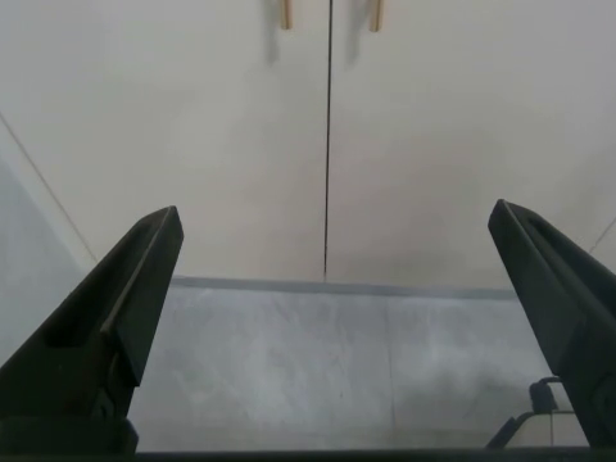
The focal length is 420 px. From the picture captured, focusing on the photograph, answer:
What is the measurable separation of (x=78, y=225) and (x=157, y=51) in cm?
32.5

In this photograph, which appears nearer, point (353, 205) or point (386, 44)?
point (386, 44)

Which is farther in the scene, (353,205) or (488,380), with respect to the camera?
(488,380)

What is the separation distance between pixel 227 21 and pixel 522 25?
27.2cm

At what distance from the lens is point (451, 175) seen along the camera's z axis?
525 mm

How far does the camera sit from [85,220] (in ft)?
1.991

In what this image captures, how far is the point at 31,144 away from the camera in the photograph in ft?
1.663

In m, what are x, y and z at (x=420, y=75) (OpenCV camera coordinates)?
(0.114, -0.158, 0.426)

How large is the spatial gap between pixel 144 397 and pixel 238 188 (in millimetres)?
392

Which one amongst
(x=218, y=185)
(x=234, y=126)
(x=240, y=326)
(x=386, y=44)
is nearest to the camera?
(x=386, y=44)

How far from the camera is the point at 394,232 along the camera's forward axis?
612mm

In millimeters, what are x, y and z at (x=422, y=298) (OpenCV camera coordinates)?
(223, 130, 814)

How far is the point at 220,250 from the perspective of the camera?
2.146 feet

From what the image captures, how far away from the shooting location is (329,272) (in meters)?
0.694

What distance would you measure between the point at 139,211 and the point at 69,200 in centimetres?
9.4

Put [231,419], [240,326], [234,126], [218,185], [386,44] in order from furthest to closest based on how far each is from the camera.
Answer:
[240,326], [231,419], [218,185], [234,126], [386,44]

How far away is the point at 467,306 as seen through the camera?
2.624 feet

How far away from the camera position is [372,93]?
442mm

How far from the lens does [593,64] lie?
411 millimetres

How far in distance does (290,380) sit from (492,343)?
1.196 feet

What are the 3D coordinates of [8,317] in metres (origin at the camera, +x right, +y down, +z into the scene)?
(-0.400, 0.116, 0.553)

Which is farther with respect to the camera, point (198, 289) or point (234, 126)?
point (198, 289)

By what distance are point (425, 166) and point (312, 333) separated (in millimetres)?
389
